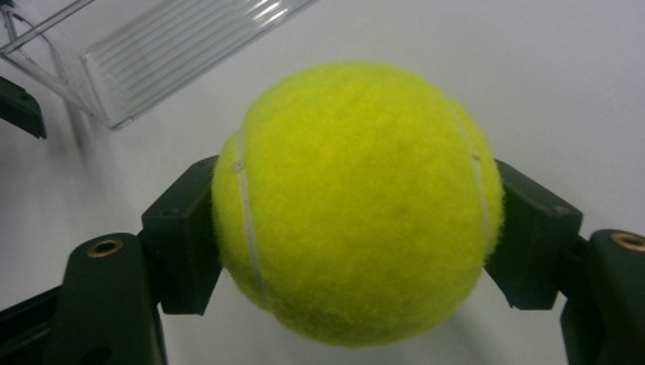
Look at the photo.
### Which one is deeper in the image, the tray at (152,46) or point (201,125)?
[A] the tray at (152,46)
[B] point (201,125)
[A]

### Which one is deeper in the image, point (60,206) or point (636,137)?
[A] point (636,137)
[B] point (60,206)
[B]

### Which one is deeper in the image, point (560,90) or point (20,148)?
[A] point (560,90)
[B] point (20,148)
[B]

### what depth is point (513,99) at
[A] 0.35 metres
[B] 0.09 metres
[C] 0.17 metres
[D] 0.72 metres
[C]

